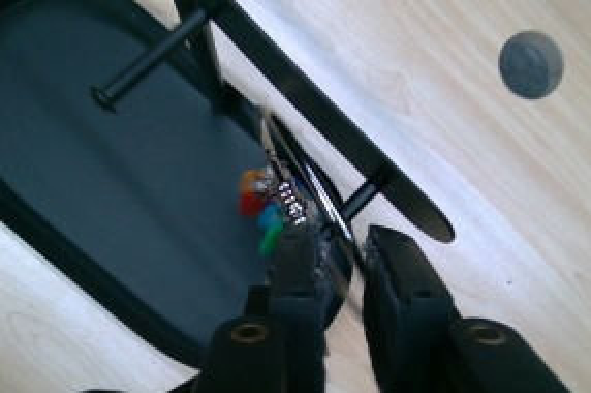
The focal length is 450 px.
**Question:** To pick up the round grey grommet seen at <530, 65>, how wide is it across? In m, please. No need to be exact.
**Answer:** 0.05 metres

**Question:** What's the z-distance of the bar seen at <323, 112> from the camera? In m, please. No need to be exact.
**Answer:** 0.12 metres

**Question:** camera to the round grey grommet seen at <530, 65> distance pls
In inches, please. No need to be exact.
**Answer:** 13 inches

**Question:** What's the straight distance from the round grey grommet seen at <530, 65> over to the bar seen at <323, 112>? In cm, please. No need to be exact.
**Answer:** 28 centimetres

